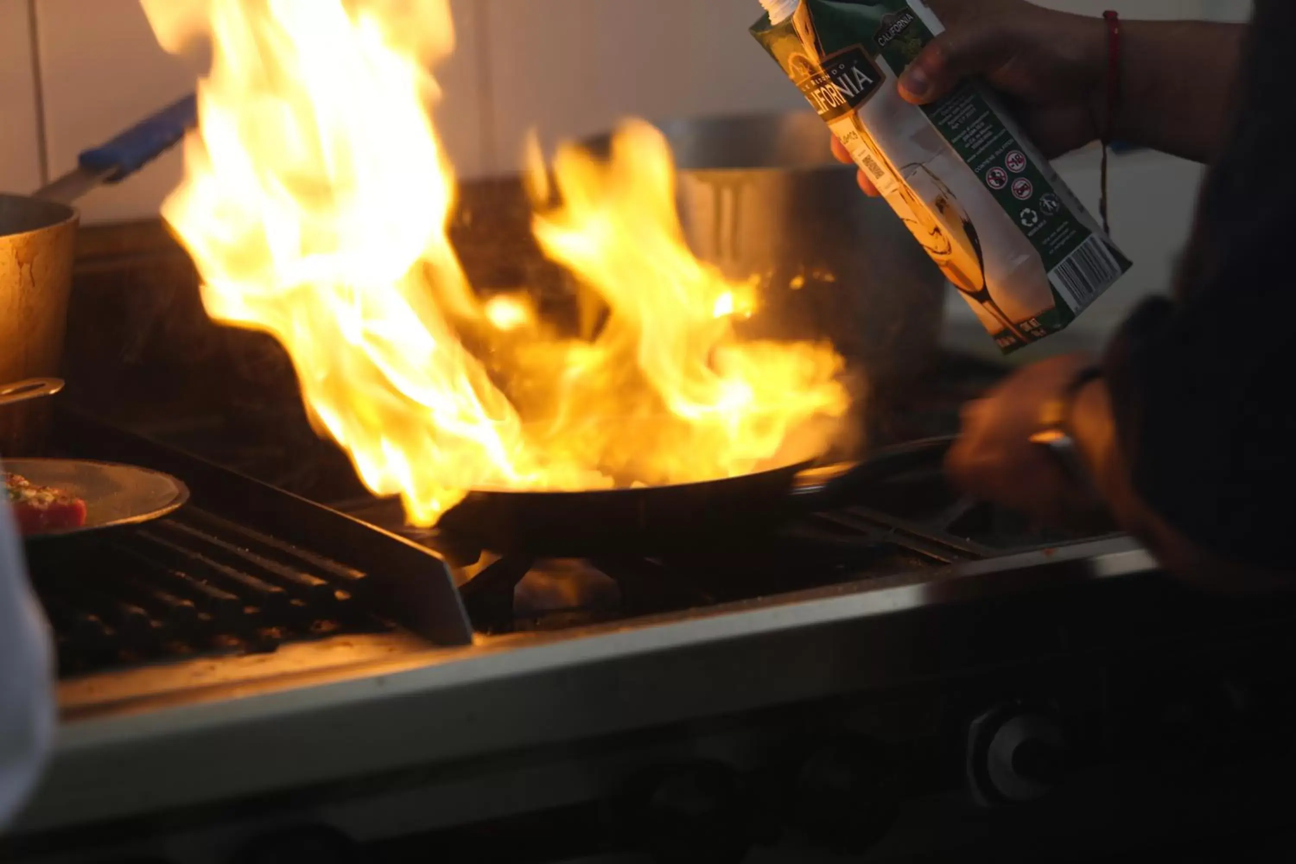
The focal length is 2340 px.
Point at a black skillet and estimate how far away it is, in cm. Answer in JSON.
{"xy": [673, 508], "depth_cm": 142.3}
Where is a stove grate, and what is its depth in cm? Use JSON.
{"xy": [192, 593], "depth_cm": 135.9}
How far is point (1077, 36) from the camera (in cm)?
165.6
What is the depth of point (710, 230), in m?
1.80
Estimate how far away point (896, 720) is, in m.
1.38
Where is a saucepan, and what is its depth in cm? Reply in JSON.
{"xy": [808, 243], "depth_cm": 179.7}
